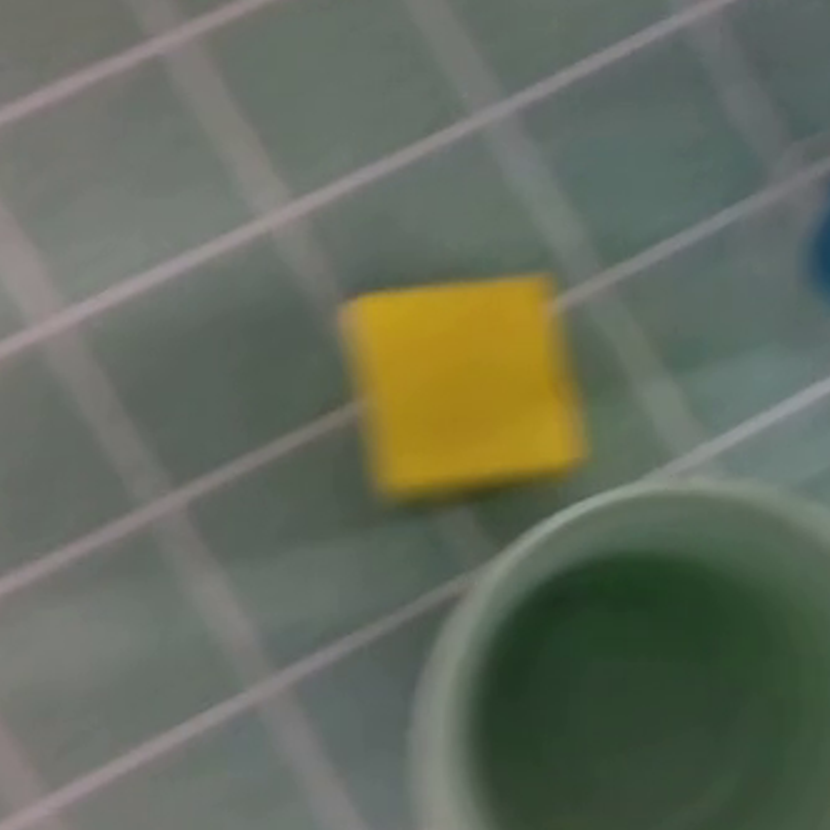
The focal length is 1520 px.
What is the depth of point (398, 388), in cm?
27.5
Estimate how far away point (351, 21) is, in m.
0.321
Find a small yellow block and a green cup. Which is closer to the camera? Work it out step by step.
Small yellow block: pixel (458, 363), depth ~ 27.7 cm
Green cup: pixel (691, 738), depth ~ 30.8 cm
Comparison: 27.7 < 30.8
Closer to the camera: small yellow block
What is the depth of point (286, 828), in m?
0.298
